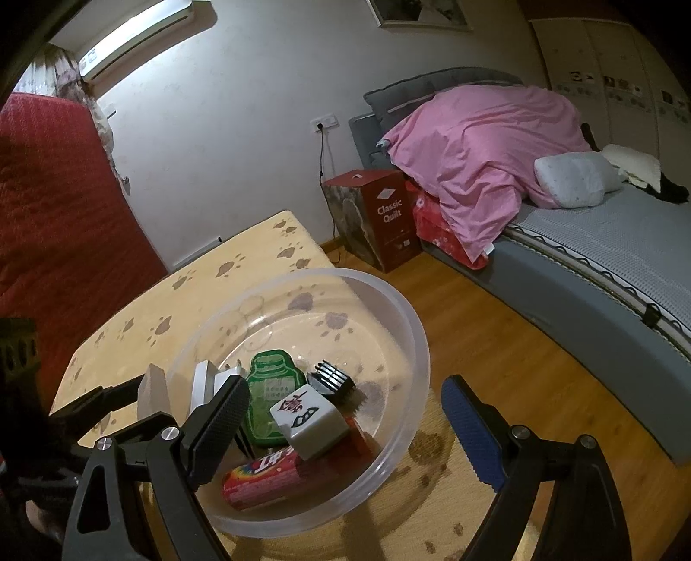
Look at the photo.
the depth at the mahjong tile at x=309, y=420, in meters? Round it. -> 0.12 meters
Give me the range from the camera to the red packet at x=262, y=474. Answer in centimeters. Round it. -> 12 centimeters
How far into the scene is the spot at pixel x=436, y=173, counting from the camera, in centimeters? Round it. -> 106 centimeters
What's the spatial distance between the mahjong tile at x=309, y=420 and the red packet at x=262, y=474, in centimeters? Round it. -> 5 centimeters
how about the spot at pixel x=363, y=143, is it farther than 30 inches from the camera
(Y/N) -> Y
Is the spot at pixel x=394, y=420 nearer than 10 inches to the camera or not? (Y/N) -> Y
